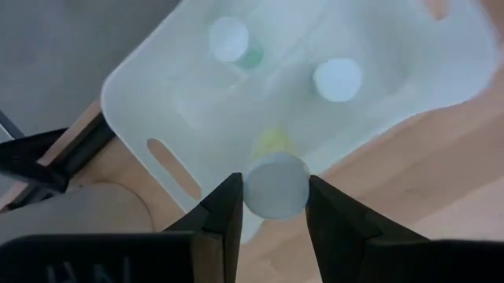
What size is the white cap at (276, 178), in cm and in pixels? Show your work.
Actual size ≈ 2.5 cm
Opposite edges: (276, 152), (276, 218)
Size in pixels = 218 − 152 = 66 px
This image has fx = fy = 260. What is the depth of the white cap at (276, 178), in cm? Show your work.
Depth = focal length × actual size / size in pixels = 260 × 2.5 / 66 = 9.8 cm
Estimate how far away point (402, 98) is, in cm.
20.9
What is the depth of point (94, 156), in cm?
26.6
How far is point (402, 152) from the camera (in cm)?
22.1
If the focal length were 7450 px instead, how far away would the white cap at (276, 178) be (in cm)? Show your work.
Depth = focal length × actual size / size in pixels = 7450 × 2.5 / 66 = 282.2 cm
